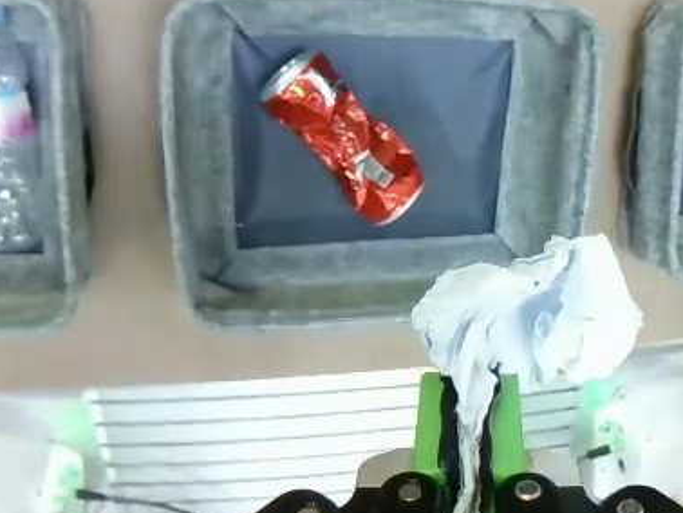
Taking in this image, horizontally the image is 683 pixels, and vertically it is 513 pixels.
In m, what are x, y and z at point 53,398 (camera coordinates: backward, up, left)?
(-0.675, -0.157, 0.326)

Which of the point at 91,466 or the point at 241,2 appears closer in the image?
the point at 241,2

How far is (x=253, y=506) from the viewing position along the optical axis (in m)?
0.770

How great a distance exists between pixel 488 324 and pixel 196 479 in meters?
0.693

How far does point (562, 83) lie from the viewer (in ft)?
1.461

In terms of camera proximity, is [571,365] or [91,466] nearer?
[571,365]

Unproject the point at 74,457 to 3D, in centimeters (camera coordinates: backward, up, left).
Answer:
(-70.3, -23.3, 31.8)

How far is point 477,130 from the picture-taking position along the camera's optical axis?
488 millimetres

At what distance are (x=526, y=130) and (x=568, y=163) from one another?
5.0 centimetres

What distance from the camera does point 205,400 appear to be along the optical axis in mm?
711

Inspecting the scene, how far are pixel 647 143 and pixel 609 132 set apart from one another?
38mm

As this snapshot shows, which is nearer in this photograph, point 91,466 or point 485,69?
point 485,69

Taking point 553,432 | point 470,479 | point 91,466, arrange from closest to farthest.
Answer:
point 470,479 → point 91,466 → point 553,432

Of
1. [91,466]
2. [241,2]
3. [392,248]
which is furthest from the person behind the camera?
[91,466]

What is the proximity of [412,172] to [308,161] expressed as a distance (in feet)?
0.261

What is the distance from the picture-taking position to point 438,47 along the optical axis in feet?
1.505

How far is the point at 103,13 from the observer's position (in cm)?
42.2

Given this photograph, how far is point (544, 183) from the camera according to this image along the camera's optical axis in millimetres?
484

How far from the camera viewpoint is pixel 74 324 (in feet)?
1.653

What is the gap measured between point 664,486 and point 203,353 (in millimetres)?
560

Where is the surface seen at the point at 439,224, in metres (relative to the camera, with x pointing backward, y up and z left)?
(-0.513, 0.025, -0.078)

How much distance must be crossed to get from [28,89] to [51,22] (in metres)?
0.086

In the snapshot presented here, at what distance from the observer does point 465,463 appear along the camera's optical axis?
0.129 metres
